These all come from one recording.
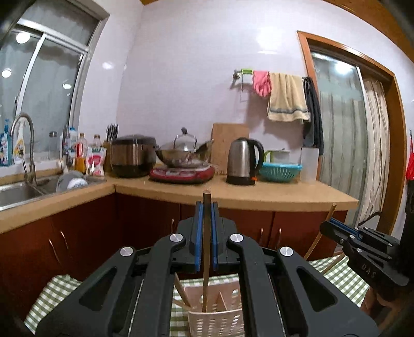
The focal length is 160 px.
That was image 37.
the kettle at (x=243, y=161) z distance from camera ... 29.5 inches
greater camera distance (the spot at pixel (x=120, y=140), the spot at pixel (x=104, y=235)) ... the spot at pixel (x=120, y=140)
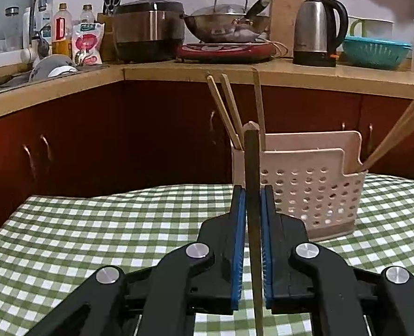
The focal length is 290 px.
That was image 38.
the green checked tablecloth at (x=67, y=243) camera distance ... 15.6 inches
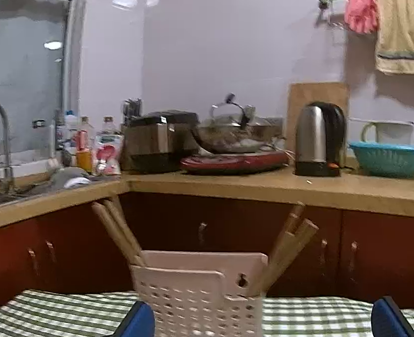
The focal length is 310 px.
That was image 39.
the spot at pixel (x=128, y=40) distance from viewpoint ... 67.3 inches
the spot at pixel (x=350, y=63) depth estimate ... 43.2 inches
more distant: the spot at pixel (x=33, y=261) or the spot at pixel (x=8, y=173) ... the spot at pixel (x=8, y=173)
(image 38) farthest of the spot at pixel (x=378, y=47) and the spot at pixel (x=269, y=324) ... the spot at pixel (x=378, y=47)
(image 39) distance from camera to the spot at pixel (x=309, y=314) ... 18.4 inches
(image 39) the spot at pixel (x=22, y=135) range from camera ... 54.9 inches
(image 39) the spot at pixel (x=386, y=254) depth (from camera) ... 22.8 inches
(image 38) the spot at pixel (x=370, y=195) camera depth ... 18.6 inches
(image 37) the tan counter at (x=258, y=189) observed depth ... 27.2 inches
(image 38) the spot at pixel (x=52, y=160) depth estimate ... 26.5 inches
